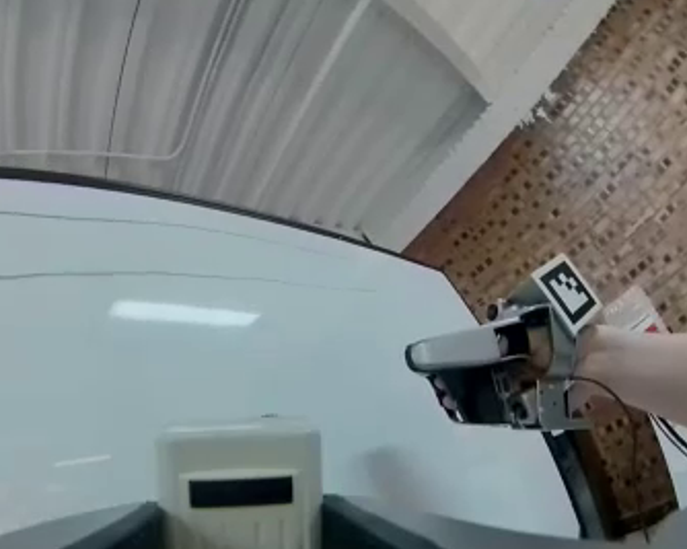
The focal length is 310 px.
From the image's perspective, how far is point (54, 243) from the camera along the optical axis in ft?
0.73

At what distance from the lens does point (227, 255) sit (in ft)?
1.29

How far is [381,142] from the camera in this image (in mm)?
2446

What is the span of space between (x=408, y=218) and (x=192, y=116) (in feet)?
6.27

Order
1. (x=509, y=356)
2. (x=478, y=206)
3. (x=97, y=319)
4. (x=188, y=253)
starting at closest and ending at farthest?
(x=97, y=319)
(x=509, y=356)
(x=188, y=253)
(x=478, y=206)

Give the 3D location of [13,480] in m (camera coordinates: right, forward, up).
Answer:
(-0.190, 0.088, -0.118)

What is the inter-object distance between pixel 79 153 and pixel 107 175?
219 millimetres

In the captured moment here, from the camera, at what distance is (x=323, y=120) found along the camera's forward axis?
202.2 centimetres

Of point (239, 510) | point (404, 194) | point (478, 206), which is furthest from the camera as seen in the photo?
point (404, 194)

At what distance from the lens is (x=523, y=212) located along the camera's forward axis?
2.23 metres

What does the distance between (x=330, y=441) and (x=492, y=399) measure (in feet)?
0.54

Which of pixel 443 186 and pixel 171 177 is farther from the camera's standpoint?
pixel 443 186

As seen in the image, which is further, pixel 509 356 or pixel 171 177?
pixel 171 177

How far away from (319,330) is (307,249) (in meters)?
0.18

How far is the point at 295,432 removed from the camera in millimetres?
93

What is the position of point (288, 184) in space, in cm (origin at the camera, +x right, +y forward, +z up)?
(-37.7, 228.8, 67.3)

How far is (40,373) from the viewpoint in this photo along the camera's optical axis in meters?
0.14

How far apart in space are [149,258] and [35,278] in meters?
0.12

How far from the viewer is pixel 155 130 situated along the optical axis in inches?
56.38

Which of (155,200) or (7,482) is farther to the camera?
(155,200)

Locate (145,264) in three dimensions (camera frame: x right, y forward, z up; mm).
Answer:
(-208, 289, 18)

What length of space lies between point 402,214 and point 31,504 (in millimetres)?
2945

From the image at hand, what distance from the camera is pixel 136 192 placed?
14.28 inches
